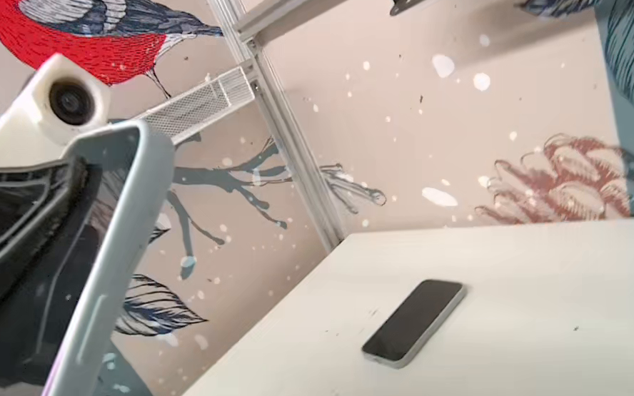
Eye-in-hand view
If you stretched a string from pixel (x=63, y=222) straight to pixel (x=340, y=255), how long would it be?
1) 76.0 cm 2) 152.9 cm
1) 76.0 cm
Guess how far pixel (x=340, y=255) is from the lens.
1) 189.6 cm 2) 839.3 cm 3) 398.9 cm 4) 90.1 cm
4) 90.1 cm
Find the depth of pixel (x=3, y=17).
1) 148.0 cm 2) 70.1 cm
2) 70.1 cm
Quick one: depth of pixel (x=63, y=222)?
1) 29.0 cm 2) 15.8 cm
2) 15.8 cm
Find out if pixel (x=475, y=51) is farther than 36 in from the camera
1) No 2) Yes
1) No
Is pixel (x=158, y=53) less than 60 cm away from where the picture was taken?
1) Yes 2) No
2) No
